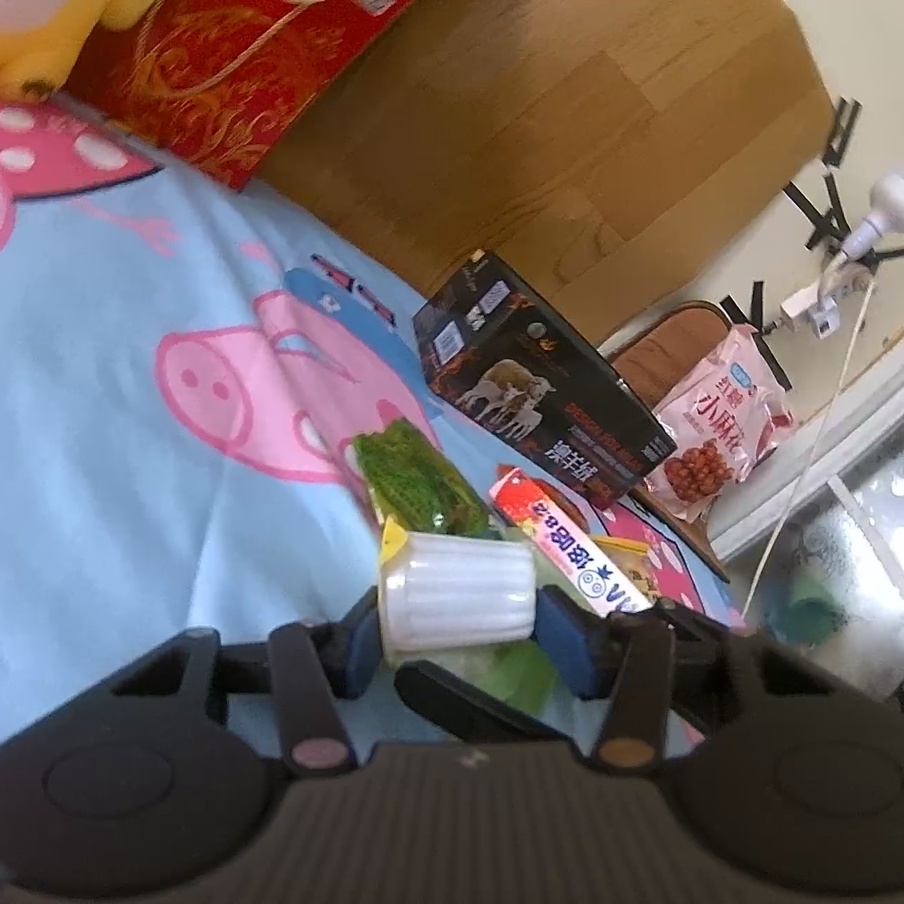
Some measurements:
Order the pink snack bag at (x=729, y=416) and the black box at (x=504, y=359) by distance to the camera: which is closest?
black box

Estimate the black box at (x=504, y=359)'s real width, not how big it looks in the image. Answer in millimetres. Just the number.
85

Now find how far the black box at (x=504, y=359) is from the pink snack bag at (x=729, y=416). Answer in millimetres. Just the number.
365

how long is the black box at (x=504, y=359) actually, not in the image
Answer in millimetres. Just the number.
216

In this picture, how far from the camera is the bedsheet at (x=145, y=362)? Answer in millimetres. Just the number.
149

